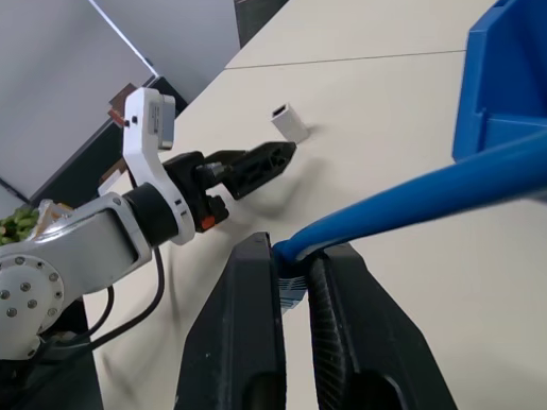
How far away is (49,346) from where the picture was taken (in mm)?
283

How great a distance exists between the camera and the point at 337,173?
0.326 m

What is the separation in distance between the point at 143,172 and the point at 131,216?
3.3 centimetres

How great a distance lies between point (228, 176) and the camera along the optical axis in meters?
0.318

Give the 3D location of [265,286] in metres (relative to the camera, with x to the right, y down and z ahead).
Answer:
(-0.002, 0.014, 0.072)

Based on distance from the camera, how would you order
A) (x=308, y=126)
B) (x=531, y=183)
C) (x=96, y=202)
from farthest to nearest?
(x=308, y=126) > (x=96, y=202) > (x=531, y=183)

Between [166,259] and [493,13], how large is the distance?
321mm

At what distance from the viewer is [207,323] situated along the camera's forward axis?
66 mm

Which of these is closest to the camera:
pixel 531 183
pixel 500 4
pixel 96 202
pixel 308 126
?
pixel 531 183

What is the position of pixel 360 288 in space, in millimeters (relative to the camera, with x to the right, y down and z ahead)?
(15, 14, 73)

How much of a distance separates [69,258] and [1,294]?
43 millimetres

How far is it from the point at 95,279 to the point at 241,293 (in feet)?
0.775

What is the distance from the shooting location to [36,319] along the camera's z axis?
0.813 ft

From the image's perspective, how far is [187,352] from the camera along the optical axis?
6.4 centimetres

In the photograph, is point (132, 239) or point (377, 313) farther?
point (132, 239)

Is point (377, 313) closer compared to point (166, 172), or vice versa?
point (377, 313)

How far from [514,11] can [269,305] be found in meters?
0.199

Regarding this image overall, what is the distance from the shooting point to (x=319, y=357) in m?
0.073

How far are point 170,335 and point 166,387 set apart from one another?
4.3 cm

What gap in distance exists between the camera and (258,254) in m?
0.081

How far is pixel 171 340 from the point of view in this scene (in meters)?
0.318

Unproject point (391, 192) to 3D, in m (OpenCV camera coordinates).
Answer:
(0.017, -0.002, 0.062)

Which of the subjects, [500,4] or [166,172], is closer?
[500,4]
